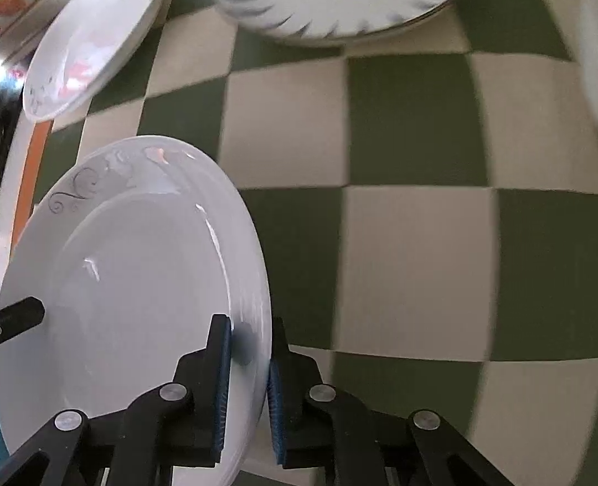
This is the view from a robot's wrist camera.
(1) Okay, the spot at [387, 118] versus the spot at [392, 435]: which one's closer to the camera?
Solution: the spot at [392, 435]
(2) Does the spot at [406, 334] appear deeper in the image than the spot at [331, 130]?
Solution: no
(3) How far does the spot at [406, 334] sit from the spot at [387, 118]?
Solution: about 0.103m
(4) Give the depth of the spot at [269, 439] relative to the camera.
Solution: about 0.154m
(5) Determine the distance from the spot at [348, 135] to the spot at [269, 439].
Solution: about 0.159m
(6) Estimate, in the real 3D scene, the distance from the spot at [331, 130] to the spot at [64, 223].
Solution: about 0.157m
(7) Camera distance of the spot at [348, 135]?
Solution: about 0.165m
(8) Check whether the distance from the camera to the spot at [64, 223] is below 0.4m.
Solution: yes
